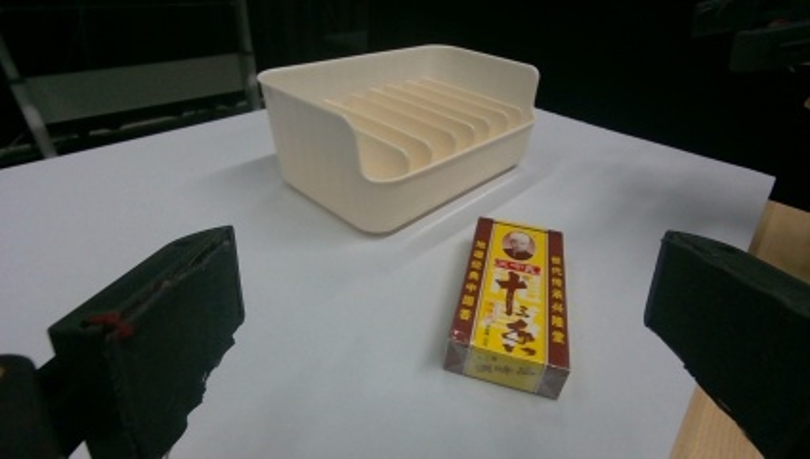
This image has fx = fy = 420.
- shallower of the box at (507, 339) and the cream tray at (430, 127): the box
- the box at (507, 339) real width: 5.6 centimeters
